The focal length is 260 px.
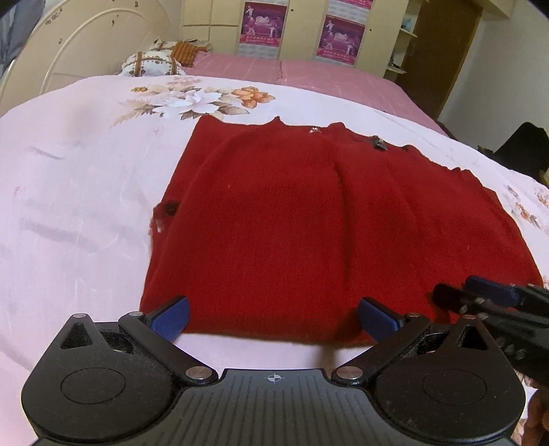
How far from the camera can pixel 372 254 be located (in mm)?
186

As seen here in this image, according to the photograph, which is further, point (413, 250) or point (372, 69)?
point (372, 69)

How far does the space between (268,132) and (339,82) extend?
132.2cm

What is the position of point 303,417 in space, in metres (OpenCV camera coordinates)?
(0.006, 0.039, 0.046)

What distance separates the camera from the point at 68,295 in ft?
0.445

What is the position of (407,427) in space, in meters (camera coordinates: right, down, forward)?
(0.028, 0.040, 0.038)

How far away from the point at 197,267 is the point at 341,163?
0.175 metres

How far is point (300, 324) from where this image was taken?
15.2 cm

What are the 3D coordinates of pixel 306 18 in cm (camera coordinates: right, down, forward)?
(27.7, -200.1, 168.5)

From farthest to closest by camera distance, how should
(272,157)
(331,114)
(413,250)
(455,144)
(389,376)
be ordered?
1. (455,144)
2. (331,114)
3. (272,157)
4. (413,250)
5. (389,376)

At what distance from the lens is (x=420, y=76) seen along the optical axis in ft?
7.642

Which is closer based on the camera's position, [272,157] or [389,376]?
[389,376]

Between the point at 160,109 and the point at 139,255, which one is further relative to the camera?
the point at 160,109

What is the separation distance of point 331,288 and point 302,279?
0.020 m

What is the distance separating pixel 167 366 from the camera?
0.211 ft

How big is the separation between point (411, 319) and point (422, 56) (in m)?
3.426

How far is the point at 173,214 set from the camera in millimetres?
182

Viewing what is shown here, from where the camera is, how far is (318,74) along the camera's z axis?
131.0 centimetres

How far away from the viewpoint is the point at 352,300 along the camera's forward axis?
6.48 inches

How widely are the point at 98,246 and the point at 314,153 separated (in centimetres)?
22.1

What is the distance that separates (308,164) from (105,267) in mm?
198

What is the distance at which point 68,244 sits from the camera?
160mm

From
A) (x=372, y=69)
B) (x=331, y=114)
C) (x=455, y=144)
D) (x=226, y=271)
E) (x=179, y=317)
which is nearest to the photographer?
(x=179, y=317)
